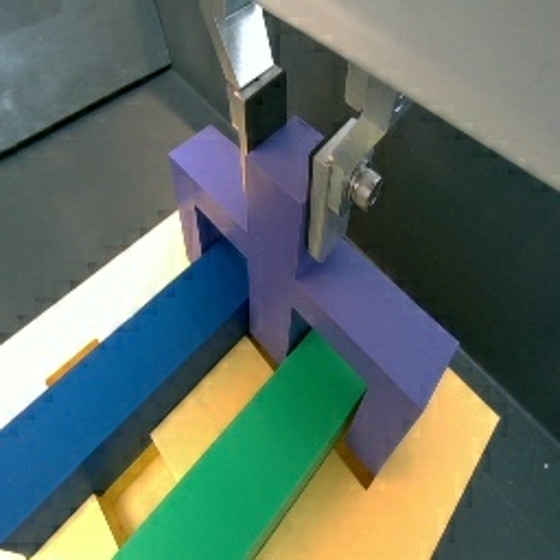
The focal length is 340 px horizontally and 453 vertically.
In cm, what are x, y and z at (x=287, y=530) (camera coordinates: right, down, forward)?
(0.7, 9.3, 16.8)

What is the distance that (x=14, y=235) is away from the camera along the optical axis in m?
0.32

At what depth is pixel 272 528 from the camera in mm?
156

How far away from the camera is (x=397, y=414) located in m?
0.14

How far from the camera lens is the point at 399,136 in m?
0.27

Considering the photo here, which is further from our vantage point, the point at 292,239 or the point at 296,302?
the point at 296,302

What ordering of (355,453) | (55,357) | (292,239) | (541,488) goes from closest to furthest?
(292,239) → (355,453) → (55,357) → (541,488)

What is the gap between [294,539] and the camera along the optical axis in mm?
167

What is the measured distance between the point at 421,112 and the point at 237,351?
18.3cm

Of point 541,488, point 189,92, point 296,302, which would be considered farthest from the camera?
point 189,92

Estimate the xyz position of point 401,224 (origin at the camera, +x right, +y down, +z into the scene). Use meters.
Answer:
(0.107, -0.035, 0.285)

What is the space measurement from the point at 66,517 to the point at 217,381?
0.09 m

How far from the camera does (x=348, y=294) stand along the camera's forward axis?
0.15 meters

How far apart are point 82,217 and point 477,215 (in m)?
0.34

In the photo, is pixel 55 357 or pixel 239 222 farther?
pixel 55 357

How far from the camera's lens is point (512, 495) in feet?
0.75

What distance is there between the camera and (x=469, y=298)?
0.857 feet

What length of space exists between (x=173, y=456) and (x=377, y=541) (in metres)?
0.11

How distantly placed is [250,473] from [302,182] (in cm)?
10.0

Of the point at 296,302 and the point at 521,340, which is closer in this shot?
the point at 296,302

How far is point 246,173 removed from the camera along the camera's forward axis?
0.468 ft

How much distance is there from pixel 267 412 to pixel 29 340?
15.6 centimetres

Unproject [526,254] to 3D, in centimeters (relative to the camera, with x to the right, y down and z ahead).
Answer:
(16.9, -1.2, 22.7)
